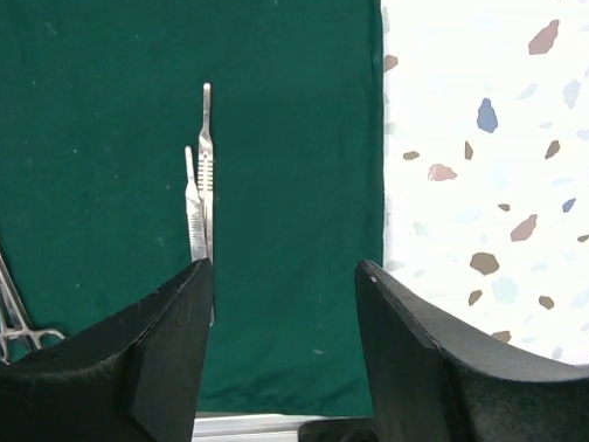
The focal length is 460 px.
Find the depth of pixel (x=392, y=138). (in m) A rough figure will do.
0.28 m or so.
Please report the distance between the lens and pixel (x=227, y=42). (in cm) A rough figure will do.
Its depth is about 26 cm.
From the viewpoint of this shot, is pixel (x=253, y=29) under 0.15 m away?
Nope.
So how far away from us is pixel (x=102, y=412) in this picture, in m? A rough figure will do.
The camera is 0.06 m from pixel (x=102, y=412).
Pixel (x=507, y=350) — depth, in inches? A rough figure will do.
Looks like 3 in.
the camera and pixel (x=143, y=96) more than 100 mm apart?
Yep.
